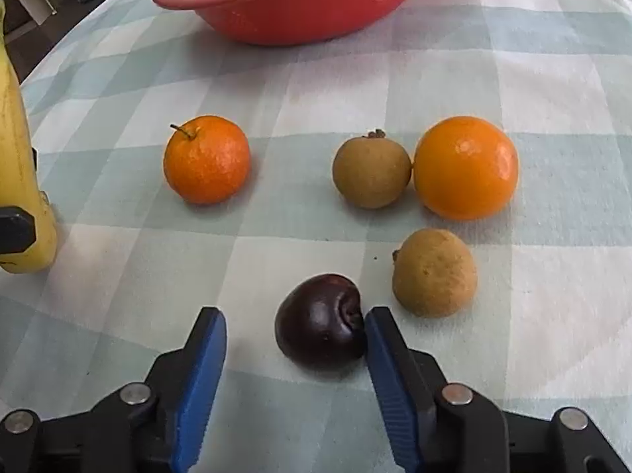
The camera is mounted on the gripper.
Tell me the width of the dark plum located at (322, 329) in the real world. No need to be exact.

My estimate is 3 cm.

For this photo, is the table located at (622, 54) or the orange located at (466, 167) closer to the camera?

Looks like the orange.

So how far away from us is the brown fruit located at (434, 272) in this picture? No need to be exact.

Around 11 cm.

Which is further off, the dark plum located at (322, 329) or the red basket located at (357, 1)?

The red basket is the more distant one.

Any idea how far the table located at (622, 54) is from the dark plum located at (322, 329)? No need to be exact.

I'd say 21 cm.

